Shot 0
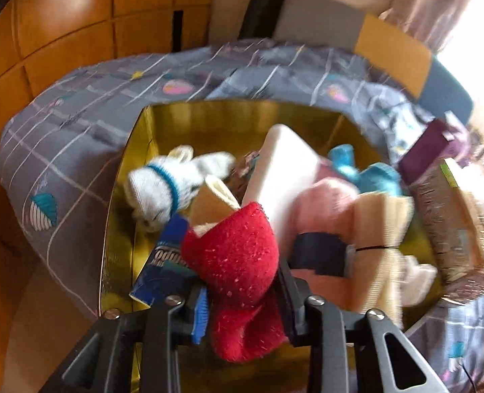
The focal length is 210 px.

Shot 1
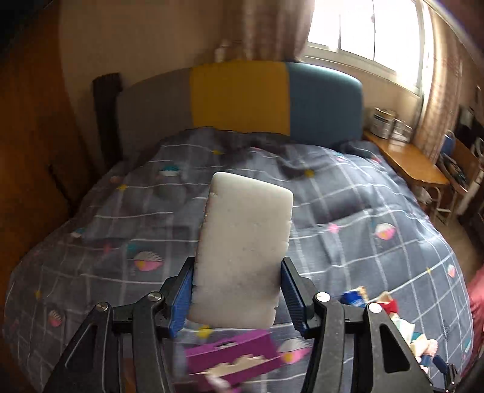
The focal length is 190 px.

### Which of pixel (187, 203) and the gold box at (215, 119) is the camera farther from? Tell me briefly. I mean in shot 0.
Probably the gold box at (215, 119).

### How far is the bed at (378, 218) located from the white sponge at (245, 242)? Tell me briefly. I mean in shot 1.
Somewhere around 47.8 centimetres.

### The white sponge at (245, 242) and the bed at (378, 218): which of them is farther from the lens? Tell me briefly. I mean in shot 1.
The farther one is the bed.

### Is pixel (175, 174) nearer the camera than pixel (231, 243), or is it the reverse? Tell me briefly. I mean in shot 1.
I'd say pixel (231, 243).

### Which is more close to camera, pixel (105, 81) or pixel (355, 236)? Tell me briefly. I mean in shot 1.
Pixel (355, 236) is nearer the lens.

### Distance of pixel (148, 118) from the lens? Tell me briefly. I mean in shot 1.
64.9 centimetres.

